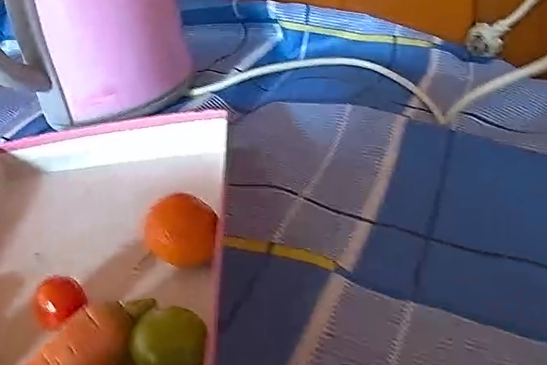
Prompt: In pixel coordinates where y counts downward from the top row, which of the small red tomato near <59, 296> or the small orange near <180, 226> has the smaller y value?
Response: the small orange

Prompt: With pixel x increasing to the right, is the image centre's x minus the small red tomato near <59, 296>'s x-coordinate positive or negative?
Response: positive

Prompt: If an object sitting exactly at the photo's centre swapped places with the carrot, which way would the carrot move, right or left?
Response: right

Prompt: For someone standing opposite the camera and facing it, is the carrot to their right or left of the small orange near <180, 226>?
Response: right

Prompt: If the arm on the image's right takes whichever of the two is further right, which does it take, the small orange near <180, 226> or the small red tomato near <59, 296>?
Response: the small orange

